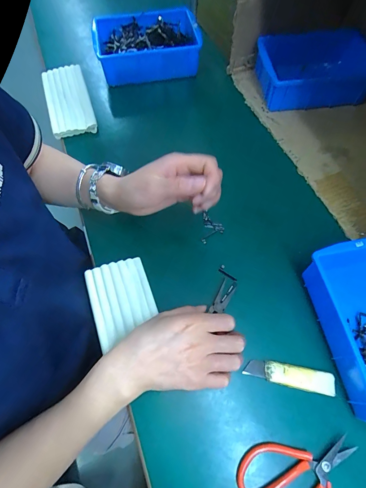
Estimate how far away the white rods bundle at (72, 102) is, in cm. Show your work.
Opposite edges: (62, 66), (76, 135)
True size across the line of sight ≈ 13.8 cm
Apparent size = √((76 − 62)² + (135 − 66)²) = 70 px
Focal length ≈ 290 px
Distance from the camera = focal length × true size ÷ apparent size = 290 × 13.8 ÷ 70 = 57.2 cm
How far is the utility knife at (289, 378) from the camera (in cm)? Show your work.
Opposite edges: (245, 366), (335, 385)
True size across the line of sight ≈ 11.0 cm
Apparent size = √((335 − 245)² + (385 − 366)²) = 92 px
Distance from the camera = focal length × true size ÷ apparent size = 290 × 11.0 ÷ 92 = 34.7 cm
